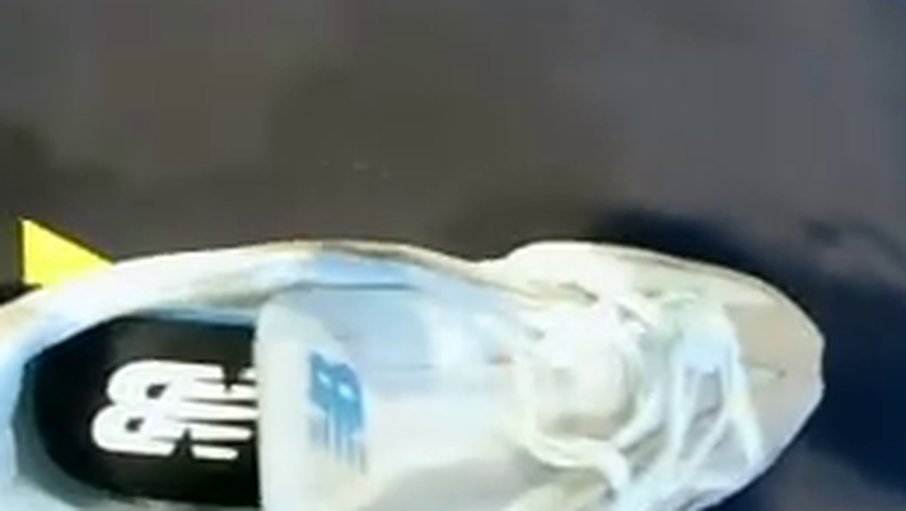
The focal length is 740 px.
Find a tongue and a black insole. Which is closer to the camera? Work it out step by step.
Tongue: pixel (390, 397), depth ~ 17.1 cm
Black insole: pixel (148, 397), depth ~ 20.6 cm
Depths: 17.1 < 20.6
Closer: tongue
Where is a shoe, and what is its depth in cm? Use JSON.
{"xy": [288, 414], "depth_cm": 16.3}
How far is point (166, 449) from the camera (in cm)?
20.7
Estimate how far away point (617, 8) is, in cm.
30.0
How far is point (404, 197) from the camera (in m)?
0.276
